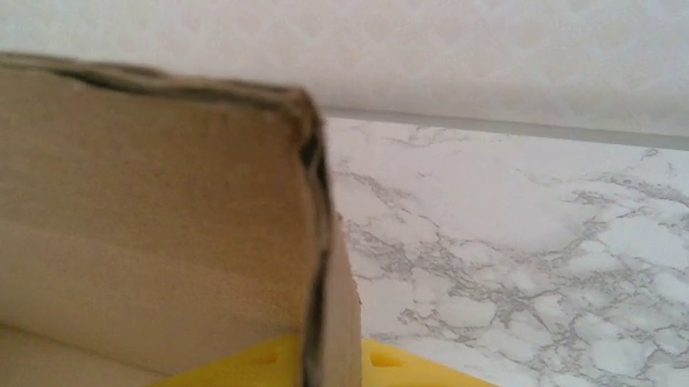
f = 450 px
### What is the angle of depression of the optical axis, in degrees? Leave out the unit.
50

